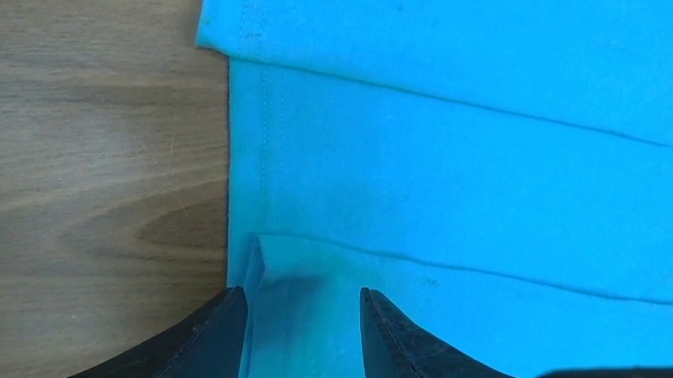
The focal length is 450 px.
1. How far left or right should I steer the arm to line up with the cloth located at (480, 124)?
6.9 cm right.
2. Does the TCP fall short of the cloth located at (480, 124) after 3 cm along its heading?
Yes.
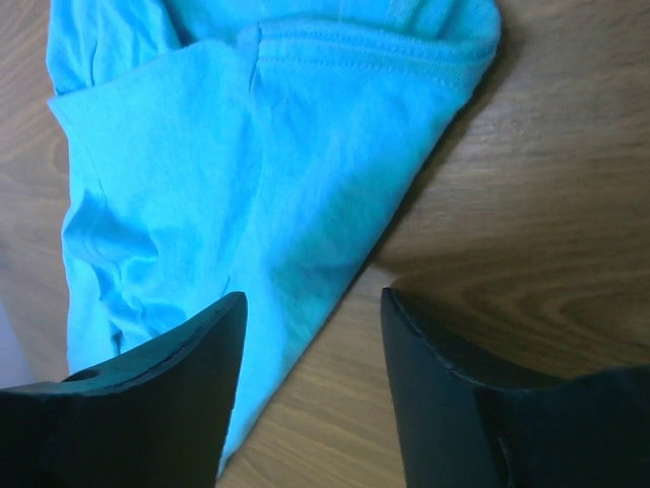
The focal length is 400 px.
3. How far left or right should I steer the arm to line up with the cloth located at (251, 137)?
2.5 cm left.
4. Does the TCP fall short of the cloth located at (251, 137) after 8 cm along its heading?
No.
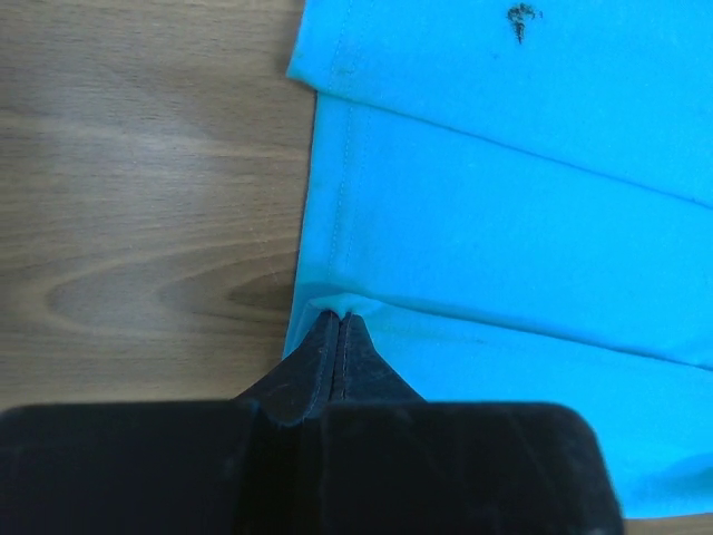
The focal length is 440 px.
5. How far left or right should I steer the arm to line up with the cloth located at (508, 214)?
6.4 cm right.
6. Does the TCP fall short of the cloth located at (508, 214) after 7.2 cm along its heading?
No.
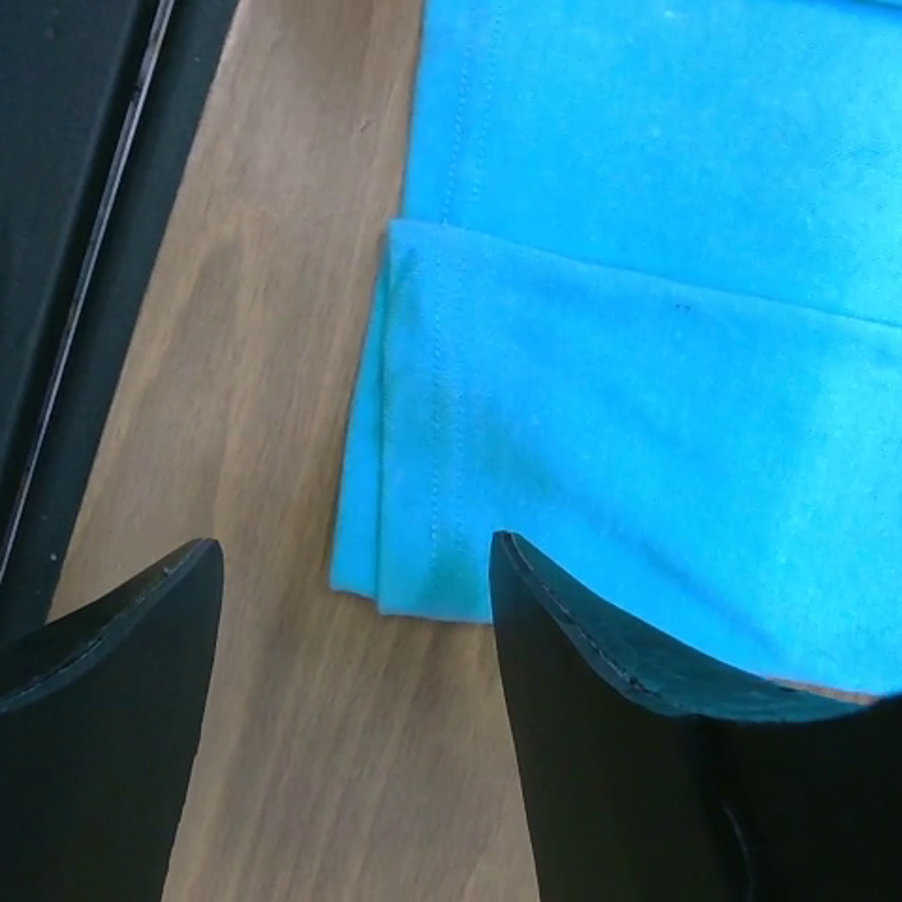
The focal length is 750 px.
7. How far left or right should I steer the arm to line up with the cloth located at (673, 327)?
7.7 cm right.
8. Does the TCP fall short of the cloth located at (673, 327) after 13 cm along its heading?
No.
